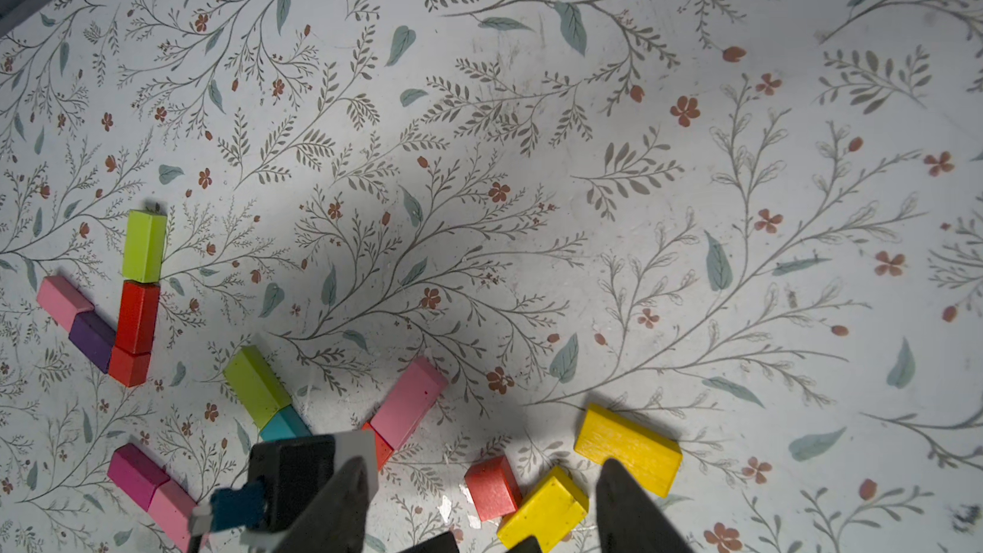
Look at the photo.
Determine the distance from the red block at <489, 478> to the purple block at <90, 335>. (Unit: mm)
~412 millimeters
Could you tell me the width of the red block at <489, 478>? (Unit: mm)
~33 millimeters
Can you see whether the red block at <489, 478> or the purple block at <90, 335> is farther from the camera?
The purple block
